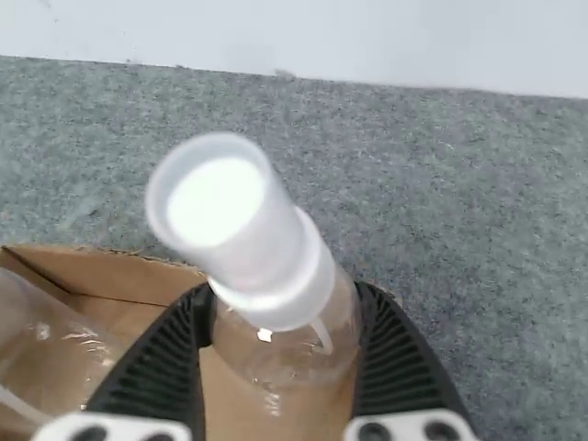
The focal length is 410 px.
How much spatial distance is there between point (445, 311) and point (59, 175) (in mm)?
330

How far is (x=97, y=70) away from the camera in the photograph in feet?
1.408

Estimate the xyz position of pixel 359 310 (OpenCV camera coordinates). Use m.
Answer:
(0.017, 0.027, 0.124)

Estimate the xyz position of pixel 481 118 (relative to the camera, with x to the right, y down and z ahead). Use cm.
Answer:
(15.8, -9.0, 36.4)

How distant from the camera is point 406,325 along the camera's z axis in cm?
10.9

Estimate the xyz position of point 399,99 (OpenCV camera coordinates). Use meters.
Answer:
(0.089, -0.112, 0.382)

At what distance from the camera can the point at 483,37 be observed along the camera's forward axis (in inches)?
14.23

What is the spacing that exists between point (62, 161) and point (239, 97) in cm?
16.8

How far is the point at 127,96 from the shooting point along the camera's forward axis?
410 millimetres

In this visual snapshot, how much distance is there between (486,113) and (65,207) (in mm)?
367

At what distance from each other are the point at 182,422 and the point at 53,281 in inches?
9.47

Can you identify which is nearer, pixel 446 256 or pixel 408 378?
pixel 408 378

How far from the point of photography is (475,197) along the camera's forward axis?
326mm

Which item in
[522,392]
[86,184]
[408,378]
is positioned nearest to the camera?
[408,378]

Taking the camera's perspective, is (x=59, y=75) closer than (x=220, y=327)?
No

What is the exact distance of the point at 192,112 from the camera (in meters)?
0.397

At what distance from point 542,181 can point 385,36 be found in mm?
184

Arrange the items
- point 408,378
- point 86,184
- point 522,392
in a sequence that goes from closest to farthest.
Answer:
point 408,378
point 522,392
point 86,184

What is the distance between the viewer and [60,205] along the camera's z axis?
0.340 metres

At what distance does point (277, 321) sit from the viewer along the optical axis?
10.7 centimetres

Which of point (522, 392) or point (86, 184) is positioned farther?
point (86, 184)

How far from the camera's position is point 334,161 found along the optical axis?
352mm

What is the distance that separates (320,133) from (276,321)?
282 mm
